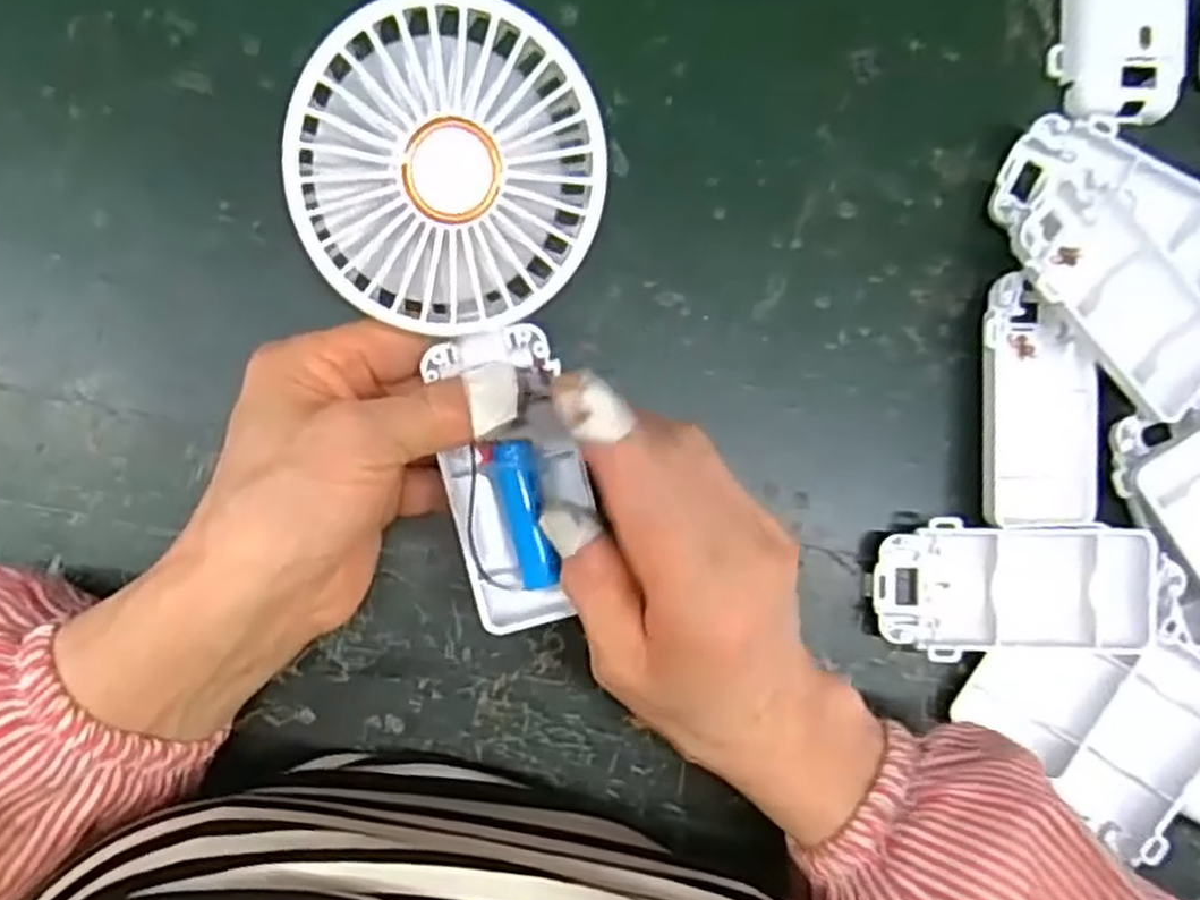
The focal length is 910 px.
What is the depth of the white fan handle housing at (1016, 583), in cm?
33.7
